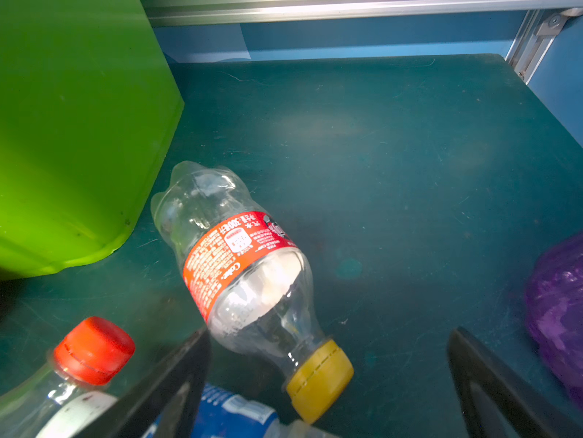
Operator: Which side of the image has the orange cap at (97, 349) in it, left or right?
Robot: Left
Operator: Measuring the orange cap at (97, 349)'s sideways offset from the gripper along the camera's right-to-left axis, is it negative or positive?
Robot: Positive
